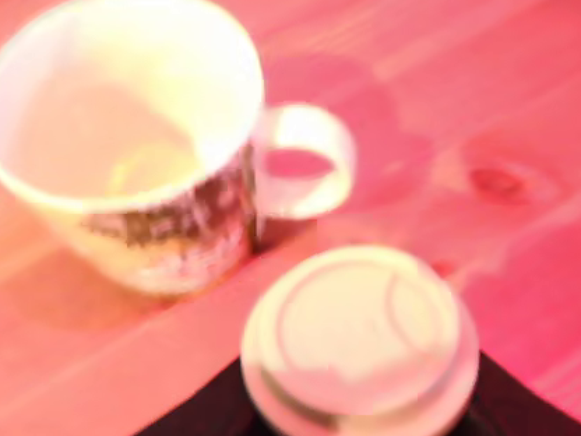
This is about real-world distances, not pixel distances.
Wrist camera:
### Straight-line distance, pixel x=30, y=239 to pixel x=439, y=74?
Around 18.8 cm.

### depth of pixel x=523, y=193
Around 25.5 cm.

### what is distance of pixel x=348, y=282 to the camera
9.9 cm.

### Verify: pixel x=439, y=74 has smaller depth from the camera than pixel x=552, y=326.
no

### Depth reading at pixel x=112, y=326?
The camera is 23.6 cm from pixel x=112, y=326.

